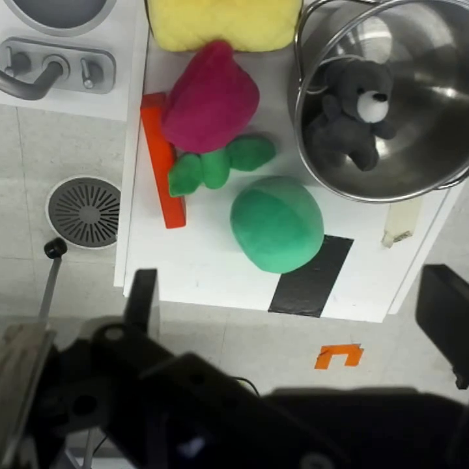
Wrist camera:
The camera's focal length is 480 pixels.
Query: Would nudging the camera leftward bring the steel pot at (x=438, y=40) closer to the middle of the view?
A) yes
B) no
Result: B) no
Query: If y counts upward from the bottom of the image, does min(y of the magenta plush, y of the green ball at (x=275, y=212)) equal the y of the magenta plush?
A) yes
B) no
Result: B) no
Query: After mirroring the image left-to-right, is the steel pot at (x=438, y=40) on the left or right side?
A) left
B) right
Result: A) left
